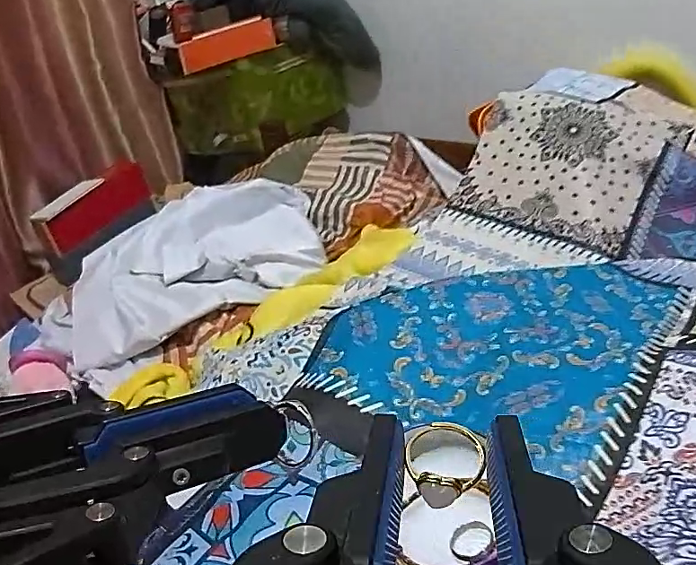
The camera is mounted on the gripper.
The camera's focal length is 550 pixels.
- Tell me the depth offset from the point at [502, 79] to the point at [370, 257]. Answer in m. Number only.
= -0.87
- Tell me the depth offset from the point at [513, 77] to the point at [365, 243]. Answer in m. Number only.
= -0.80
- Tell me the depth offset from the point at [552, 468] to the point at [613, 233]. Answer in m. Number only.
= 0.26
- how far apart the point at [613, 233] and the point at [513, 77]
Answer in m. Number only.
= 1.11
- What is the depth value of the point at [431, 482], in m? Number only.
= 0.27
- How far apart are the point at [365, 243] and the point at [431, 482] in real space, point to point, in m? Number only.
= 0.44
